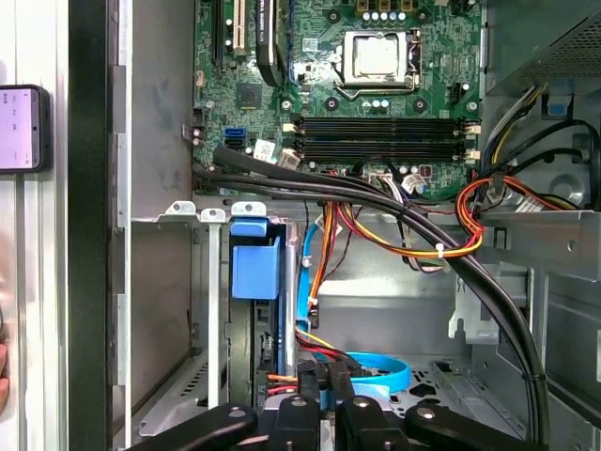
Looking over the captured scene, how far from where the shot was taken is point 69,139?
0.554 feet

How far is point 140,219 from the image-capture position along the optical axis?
18.5 cm

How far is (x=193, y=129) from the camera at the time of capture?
12.44 inches

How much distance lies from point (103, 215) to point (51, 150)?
0.240 meters

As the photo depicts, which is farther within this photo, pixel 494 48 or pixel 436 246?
pixel 494 48

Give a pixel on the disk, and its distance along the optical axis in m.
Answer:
(255, 271), 0.183 m

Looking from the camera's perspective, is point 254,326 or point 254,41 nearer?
point 254,326

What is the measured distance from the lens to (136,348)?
0.223 meters

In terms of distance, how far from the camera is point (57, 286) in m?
0.354

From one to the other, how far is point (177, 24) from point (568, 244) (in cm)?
31.0

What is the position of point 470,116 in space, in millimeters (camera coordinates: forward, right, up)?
(313, 144, 97)

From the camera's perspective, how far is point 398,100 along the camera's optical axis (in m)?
0.316

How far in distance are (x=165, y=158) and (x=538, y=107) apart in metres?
0.315

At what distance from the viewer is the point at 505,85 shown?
0.299 meters

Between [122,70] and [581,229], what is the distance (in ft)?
0.792

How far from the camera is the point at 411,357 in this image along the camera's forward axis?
13.30 inches

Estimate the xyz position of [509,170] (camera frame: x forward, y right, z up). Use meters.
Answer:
(0.315, 0.178, 0.051)

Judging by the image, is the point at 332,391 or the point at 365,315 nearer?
the point at 332,391
